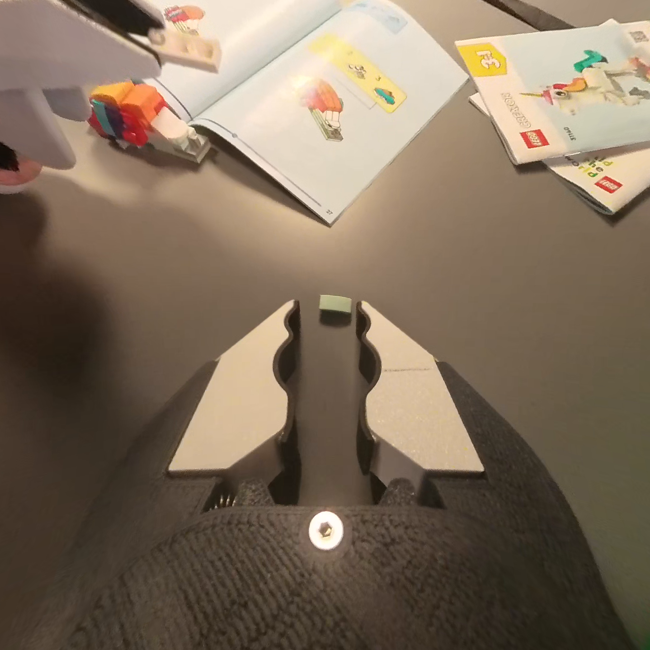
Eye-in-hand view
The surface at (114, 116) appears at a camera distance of 17.1 cm.
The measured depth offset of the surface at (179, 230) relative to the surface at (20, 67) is 8.8 cm.
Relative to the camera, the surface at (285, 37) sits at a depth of 22.2 cm.
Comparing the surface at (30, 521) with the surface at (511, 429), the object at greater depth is the surface at (30, 521).
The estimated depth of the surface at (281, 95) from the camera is 19.0 cm.
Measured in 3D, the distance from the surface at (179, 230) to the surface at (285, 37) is 17.7 cm.
